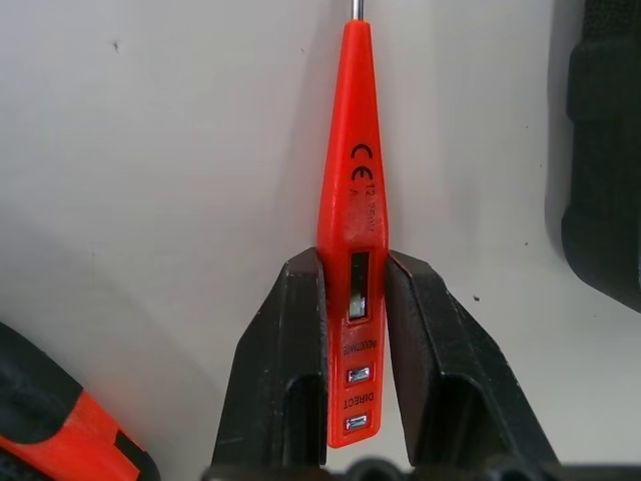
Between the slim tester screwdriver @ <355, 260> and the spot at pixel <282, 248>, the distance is 0.7 inches.
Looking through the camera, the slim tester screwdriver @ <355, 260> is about 3.7 inches away.
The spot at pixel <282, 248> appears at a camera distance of 3.9 inches.
